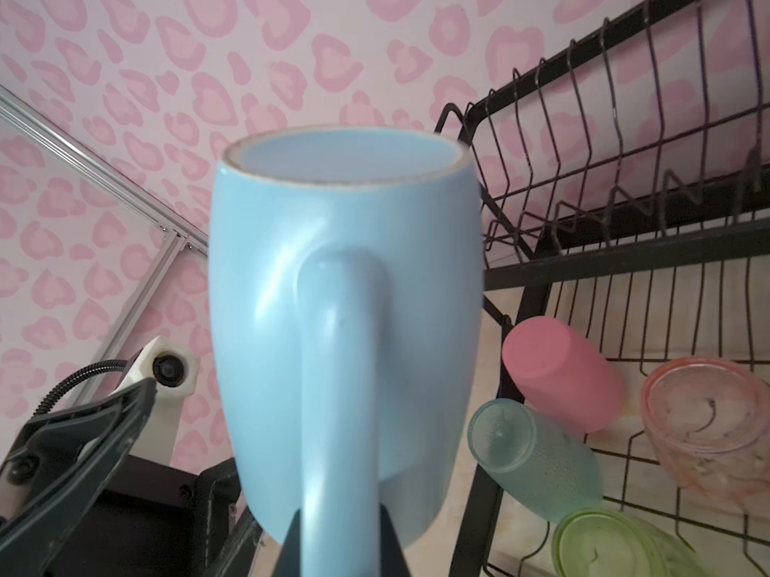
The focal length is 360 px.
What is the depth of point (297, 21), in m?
0.416
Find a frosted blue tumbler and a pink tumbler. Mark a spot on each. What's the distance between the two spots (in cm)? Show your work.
Frosted blue tumbler: at (546, 468), depth ≈ 27.9 cm
Pink tumbler: at (568, 381), depth ≈ 30.3 cm
Difference in the image plane ≈ 6.8 cm
Depth difference = 30.3 - 27.9 = 2.4 cm
Total distance = sqrt(difference in the image plane^2 + depth difference^2) = sqrt(6.8^2 + 2.4^2) = 7.2 cm
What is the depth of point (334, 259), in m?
0.060
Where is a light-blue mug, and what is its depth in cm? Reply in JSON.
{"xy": [346, 272], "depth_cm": 5.9}
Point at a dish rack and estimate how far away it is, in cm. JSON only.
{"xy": [697, 256], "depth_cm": 16.3}
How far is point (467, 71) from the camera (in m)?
0.403
